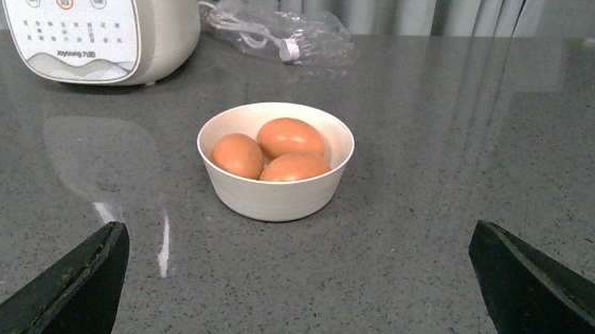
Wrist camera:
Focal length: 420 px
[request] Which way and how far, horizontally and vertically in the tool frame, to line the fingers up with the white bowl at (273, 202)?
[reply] Right 0.3 cm and down 11.1 cm
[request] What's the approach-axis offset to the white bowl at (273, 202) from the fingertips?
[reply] 15.1 cm
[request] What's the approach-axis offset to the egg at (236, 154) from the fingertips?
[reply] 18.9 cm
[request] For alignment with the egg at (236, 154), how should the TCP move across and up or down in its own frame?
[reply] Left 2.4 cm and down 9.7 cm
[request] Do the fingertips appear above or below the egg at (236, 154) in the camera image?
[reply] Below
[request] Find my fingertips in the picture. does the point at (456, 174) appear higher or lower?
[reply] Higher
